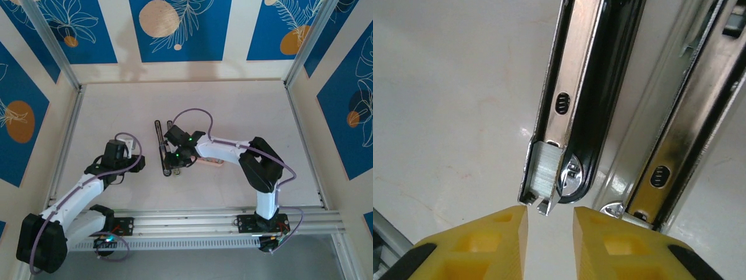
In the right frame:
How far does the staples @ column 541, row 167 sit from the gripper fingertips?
About 2.2 centimetres
